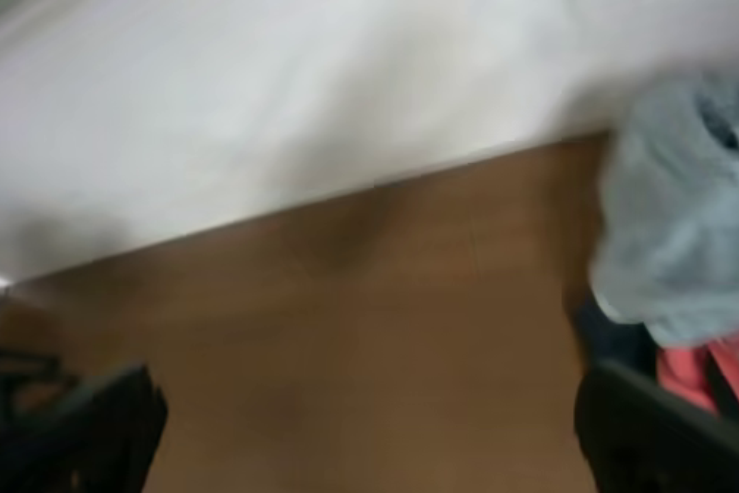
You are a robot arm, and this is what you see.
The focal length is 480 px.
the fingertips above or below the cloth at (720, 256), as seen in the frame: below
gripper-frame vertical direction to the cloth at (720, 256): down
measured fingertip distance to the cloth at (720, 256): 0.264 metres
